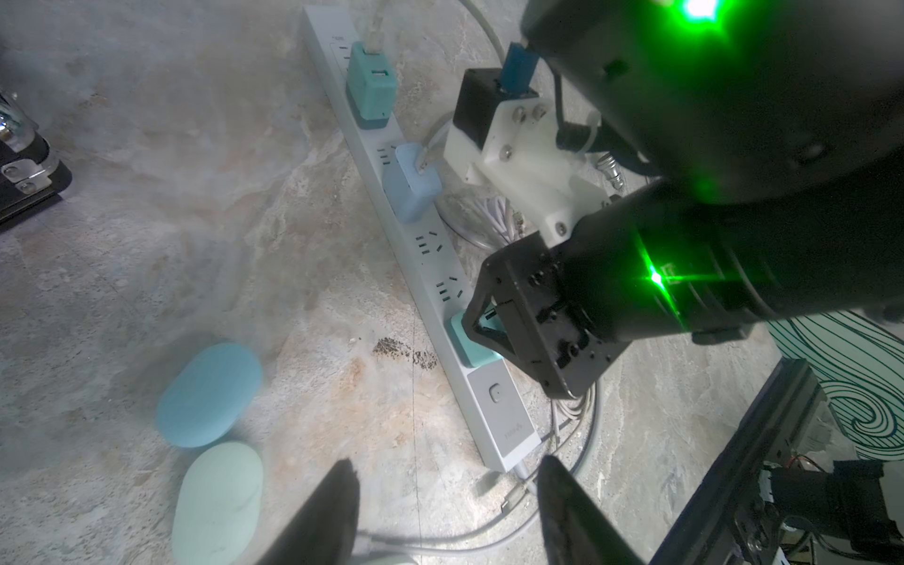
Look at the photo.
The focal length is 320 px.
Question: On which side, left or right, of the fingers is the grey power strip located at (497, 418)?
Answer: right

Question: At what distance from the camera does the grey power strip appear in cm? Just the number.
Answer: 25.5

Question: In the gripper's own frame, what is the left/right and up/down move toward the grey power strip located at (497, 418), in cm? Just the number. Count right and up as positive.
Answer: (4.2, -11.5)

